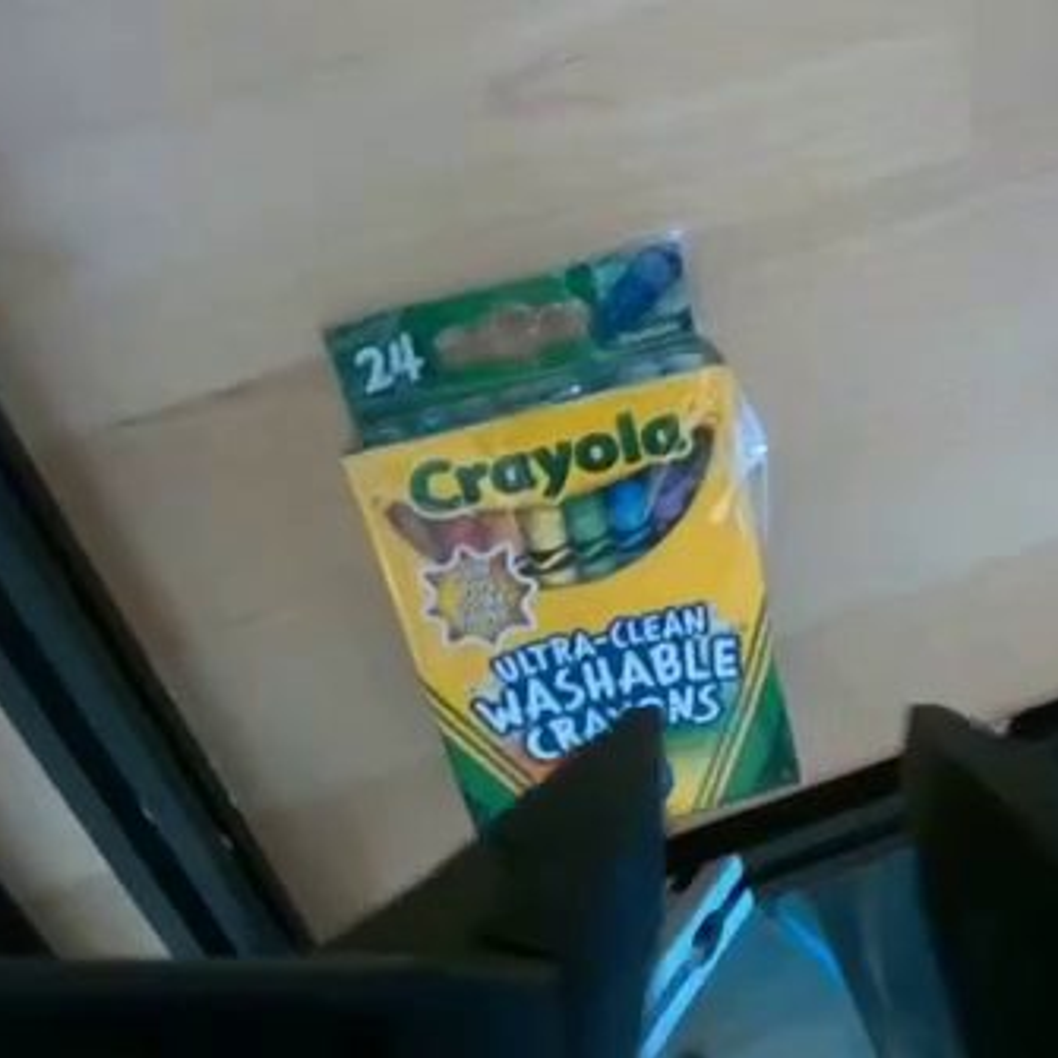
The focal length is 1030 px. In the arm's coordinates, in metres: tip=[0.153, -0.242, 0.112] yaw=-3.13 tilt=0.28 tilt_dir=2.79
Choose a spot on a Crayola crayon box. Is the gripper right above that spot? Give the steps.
Crayola crayon box: at (557, 459)
Spot straight below the gripper: (604, 476)
Error right in the image ≈ -0.008 m
Error up in the image ≈ 0.004 m
Image right, in the arm's axes = (cos(yaw), sin(yaw)) = (cos(-3.13), sin(-3.13)) = (-1.000, -0.012)
Image up, in the arm's axes = (-sin(yaw), cos(yaw)) = (0.012, -1.000)
Move = error right × image right + error up × image up = -0.008 × (-1.000, -0.012) + 0.004 × (0.012, -1.000) = (0.008, -0.004) m
New position = tip + move = (0.153, -0.242) + (0.008, -0.004) = (0.161, -0.246) m
Distance to move = √(0.008² + (-0.004)²) = 0.009 m
Lined up (within 0.02 m)? 0.009 < 0.02, so yes
